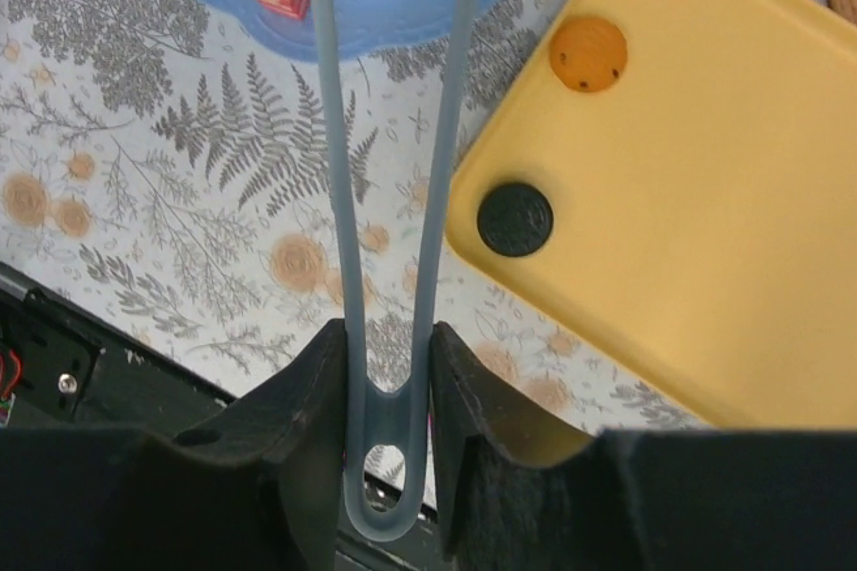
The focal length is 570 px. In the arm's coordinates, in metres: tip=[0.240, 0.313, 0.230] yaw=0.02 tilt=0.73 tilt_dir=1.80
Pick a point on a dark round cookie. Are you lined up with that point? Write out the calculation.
Dark round cookie: at (515, 208)
Spot straight below the gripper: (456, 239)
Error right in the image ≈ 0.035 m
Error up in the image ≈ 0.020 m
Image right, in the arm's axes = (cos(yaw), sin(yaw)) = (cos(0.02), sin(0.02)) = (1.000, 0.020)
Image up, in the arm's axes = (-sin(yaw), cos(yaw)) = (-0.020, 1.000)
Move = error right × image right + error up × image up = 0.035 × (1.000, 0.020) + 0.020 × (-0.020, 1.000) = (0.035, 0.021) m
New position = tip + move = (0.240, 0.313) + (0.035, 0.021) = (0.275, 0.334) m
Length of the move = √(0.035² + 0.021²) = 0.041 m
Lined up (within 0.02 m)? 0.041 ≥ 0.02, so no
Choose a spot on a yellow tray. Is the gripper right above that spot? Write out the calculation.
Yellow tray: at (734, 175)
Spot straight below the gripper: (456, 239)
Error right in the image ≈ 0.161 m
Error up in the image ≈ 0.039 m
Image right, in the arm's axes = (cos(yaw), sin(yaw)) = (cos(0.02), sin(0.02)) = (1.000, 0.020)
Image up, in the arm's axes = (-sin(yaw), cos(yaw)) = (-0.020, 1.000)
Move = error right × image right + error up × image up = 0.161 × (1.000, 0.020) + 0.039 × (-0.020, 1.000) = (0.160, 0.042) m
New position = tip + move = (0.240, 0.313) + (0.160, 0.042) = (0.400, 0.355) m
Length of the move = √(0.160² + 0.042²) = 0.165 m
Lined up (within 0.02 m)? 0.165 ≥ 0.02, so no
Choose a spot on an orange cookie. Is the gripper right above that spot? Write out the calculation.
Orange cookie: at (588, 51)
Spot straight below the gripper: (456, 239)
Error right in the image ≈ 0.074 m
Error up in the image ≈ 0.110 m
Image right, in the arm's axes = (cos(yaw), sin(yaw)) = (cos(0.02), sin(0.02)) = (1.000, 0.020)
Image up, in the arm's axes = (-sin(yaw), cos(yaw)) = (-0.020, 1.000)
Move = error right × image right + error up × image up = 0.074 × (1.000, 0.020) + 0.110 × (-0.020, 1.000) = (0.072, 0.111) m
New position = tip + move = (0.240, 0.313) + (0.072, 0.111) = (0.312, 0.424) m
Length of the move = √(0.072² + 0.111²) = 0.132 m
Lined up (within 0.02 m)? 0.132 ≥ 0.02, so no
